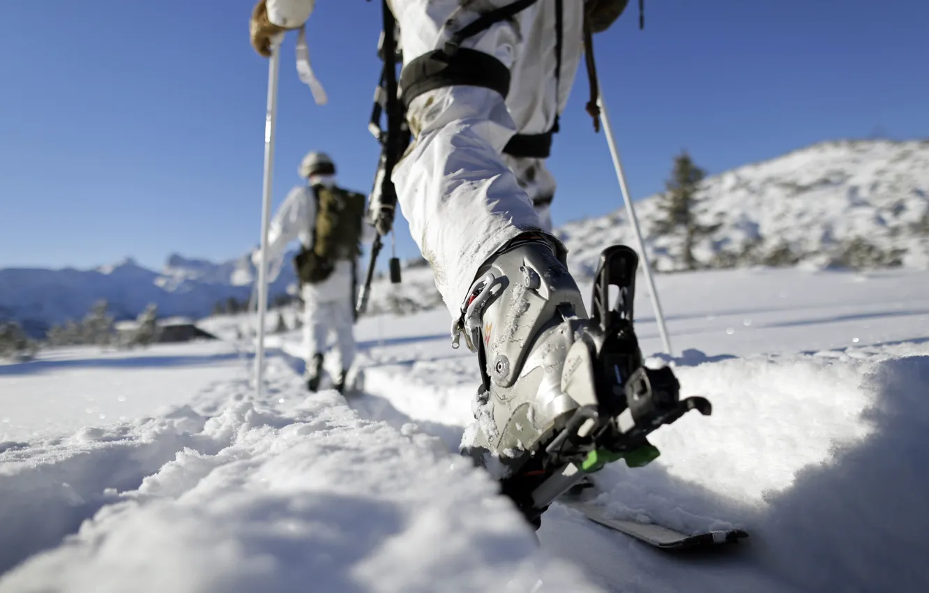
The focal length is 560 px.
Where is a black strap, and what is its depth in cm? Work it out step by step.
Position in the image: (452, 72)
Endpoints: (400, 77), (508, 69)
Size in the image = √((508 − 400)² + (77 − 69)²) = 108 px
Real size ≈ 16.8 cm
Depth = focal length × real size ÷ size in the image = 560 × 16.8 ÷ 108 = 87.1 cm
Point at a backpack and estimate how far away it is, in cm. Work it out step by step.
Position in the image: (332, 234)
Endpoints: (310, 284), (349, 190)
Size in the image = √((349 − 310)² + (284 − 190)²) = 102 px
Real size ≈ 49.1 cm
Depth = focal length × real size ÷ size in the image = 560 × 49.1 ÷ 102 = 269.6 cm
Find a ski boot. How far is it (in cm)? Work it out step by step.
Position in the image: (559, 372)
Endpoints: (536, 234), (575, 484)
Size in the image = √((575 − 536)² + (484 − 234)²) = 253 px
Real size ≈ 28.5 cm
Depth = focal length × real size ÷ size in the image = 560 × 28.5 ÷ 253 = 63.1 cm
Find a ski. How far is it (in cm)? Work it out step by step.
Position in the image: (656, 530)
Endpoints: (557, 502), (747, 536)
Size in the image = √((747 − 557)² + (536 − 502)²) = 193 px
Real size ≈ 25.3 cm
Depth = focal length × real size ÷ size in the image = 560 × 25.3 ÷ 193 = 73.4 cm
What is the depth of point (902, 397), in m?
0.718
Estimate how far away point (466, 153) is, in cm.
81.9
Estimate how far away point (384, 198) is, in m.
1.084
